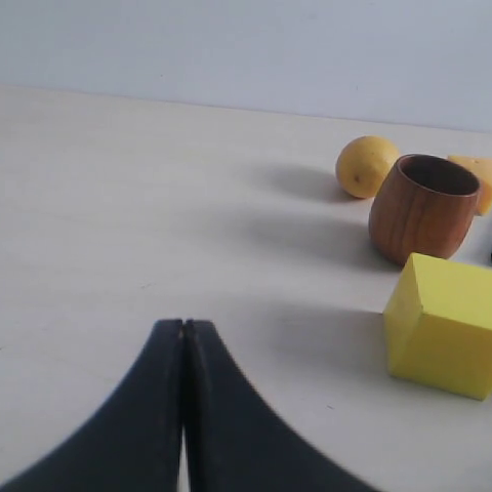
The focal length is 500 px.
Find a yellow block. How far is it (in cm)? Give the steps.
Location: (451, 324)
Opposite edges: (434, 387), (468, 264)
Span in pixels = sqrt((468 - 434)^2 + (387 - 264)^2) = 128 px
Actual span ≈ 8.1 cm
Depth = focal length * actual span / span in pixels = 500 * 8.1 / 128 = 31.6 cm
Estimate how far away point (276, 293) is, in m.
0.382
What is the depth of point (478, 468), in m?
0.278
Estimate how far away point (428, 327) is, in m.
0.295
